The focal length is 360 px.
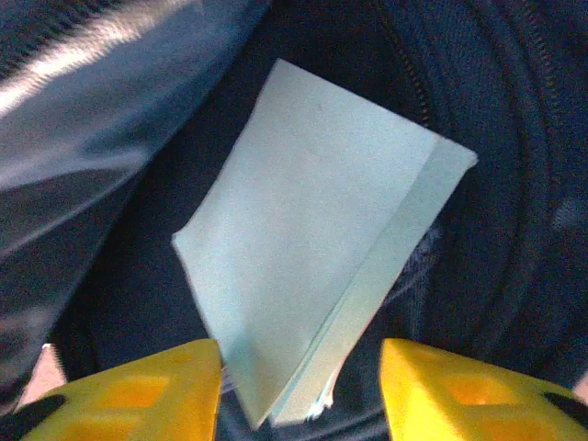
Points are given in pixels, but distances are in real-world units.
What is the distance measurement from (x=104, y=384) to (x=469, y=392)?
7.1 cm

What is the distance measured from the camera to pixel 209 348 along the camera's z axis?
8.5 centimetres

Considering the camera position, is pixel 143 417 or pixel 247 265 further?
pixel 247 265

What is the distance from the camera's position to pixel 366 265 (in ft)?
0.245

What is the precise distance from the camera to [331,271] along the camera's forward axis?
0.080m

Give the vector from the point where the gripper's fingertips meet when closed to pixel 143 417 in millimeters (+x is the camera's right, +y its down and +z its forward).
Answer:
(-26, -3, -36)

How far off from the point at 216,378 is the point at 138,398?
21 millimetres

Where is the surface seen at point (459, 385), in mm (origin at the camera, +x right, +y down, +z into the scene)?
(32, 32, 70)

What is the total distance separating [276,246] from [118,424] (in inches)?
1.97

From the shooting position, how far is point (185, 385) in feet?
0.224

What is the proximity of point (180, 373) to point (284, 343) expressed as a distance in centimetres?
2.5

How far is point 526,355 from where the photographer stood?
0.281 ft

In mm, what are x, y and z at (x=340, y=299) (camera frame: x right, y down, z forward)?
(10, 16, 77)

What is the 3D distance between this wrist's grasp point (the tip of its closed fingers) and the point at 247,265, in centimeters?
2.8

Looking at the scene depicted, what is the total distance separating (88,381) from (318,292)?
4.9cm

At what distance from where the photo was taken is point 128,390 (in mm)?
72

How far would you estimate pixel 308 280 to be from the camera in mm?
83

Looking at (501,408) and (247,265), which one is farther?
(247,265)

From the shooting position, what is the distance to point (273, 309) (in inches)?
3.52

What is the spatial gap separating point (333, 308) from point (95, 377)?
0.050 metres

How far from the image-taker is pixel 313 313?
0.081m

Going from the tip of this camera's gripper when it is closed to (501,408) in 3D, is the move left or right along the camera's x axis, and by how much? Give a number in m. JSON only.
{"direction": "right", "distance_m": 0.032}

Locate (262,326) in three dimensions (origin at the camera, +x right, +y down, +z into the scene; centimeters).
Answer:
(-0.8, 2.6, 9.1)
